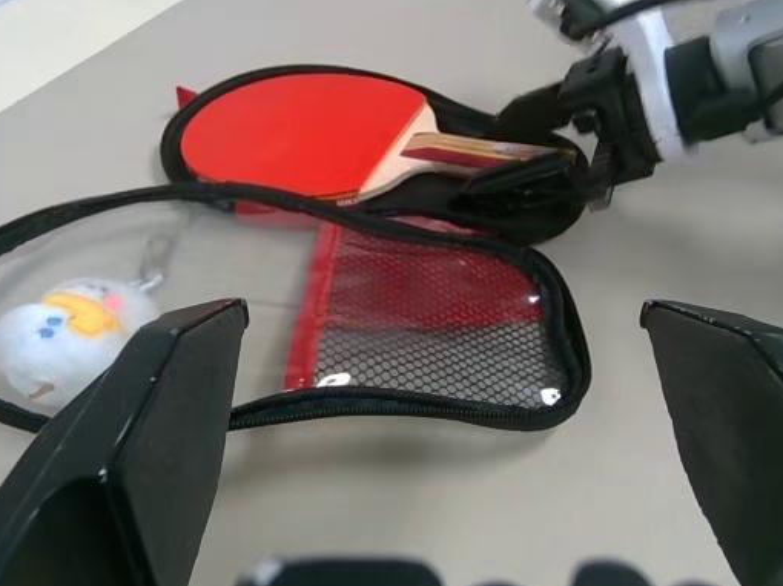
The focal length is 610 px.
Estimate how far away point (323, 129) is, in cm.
37.6
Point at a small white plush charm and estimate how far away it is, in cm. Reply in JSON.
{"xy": [57, 342], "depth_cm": 23.4}
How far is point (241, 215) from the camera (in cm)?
32.9
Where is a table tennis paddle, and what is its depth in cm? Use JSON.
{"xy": [341, 138], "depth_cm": 36.8}
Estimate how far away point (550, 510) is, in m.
0.21
